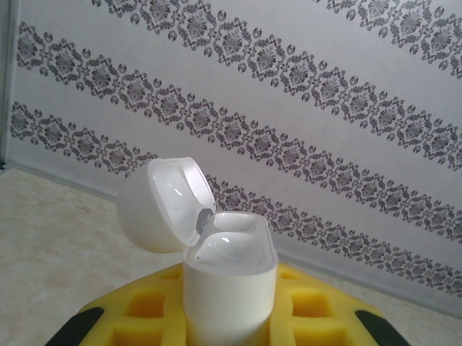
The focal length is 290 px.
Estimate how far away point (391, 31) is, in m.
0.437
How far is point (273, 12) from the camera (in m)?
0.428
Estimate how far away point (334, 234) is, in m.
0.614
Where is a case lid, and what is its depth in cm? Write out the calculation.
Position in the image: (166, 202)
Opposite edges: (145, 165), (186, 247)
Span in pixels = sqrt((186 - 145)^2 + (247 - 165)^2) = 92 px
True span: about 2.2 cm
Distance from the camera = focal length * true span / span in pixels = 290 * 2.2 / 92 = 6.9 cm
